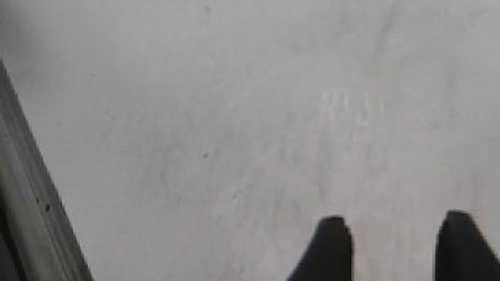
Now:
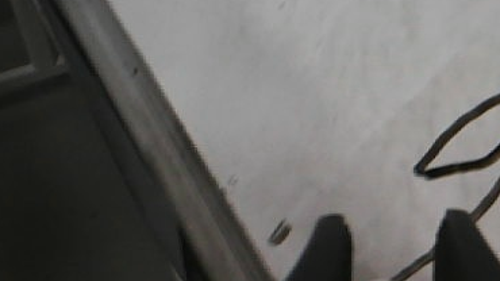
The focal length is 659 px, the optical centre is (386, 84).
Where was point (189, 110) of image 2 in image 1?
[97, 251]
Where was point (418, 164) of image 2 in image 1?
out of view
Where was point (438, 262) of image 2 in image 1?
on the gripper
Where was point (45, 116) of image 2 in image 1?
out of view
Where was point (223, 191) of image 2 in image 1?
out of view
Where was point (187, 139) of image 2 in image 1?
out of view
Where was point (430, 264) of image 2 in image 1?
on the gripper
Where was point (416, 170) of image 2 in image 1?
out of view
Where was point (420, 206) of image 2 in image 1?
out of view
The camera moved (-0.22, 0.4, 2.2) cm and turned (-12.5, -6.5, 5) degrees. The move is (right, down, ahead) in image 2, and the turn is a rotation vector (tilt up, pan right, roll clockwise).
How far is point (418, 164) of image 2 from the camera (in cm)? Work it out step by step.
Same point in image 1: out of view, so can't triangulate
Depth: about 20.5 cm
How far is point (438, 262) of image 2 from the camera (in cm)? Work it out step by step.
Same point in image 1: it moves with the camera, so can't triangulate
Depth: about 9.6 cm
